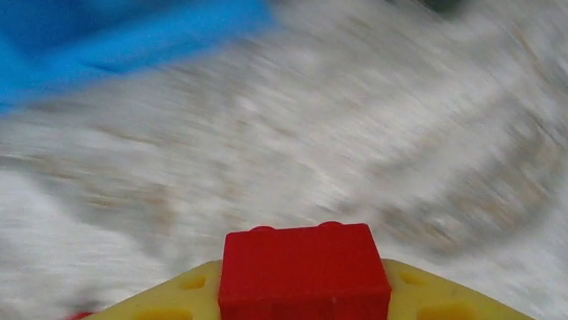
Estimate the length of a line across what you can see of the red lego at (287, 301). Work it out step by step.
True size ≈ 2.9 cm
Opposite edges: (219, 301), (389, 301)
Size in pixels = 389 - 219 = 170 px
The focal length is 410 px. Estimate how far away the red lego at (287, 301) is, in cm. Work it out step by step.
Distance from the camera = focal length · true size / size in pixels = 410 · 2.9 / 170 = 7.0 cm
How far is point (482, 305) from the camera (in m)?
0.068
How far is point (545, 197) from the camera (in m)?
0.234
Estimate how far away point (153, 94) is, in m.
0.288
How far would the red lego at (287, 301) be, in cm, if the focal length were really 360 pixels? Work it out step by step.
Distance from the camera = focal length · true size / size in pixels = 360 · 2.9 / 170 = 6.1 cm
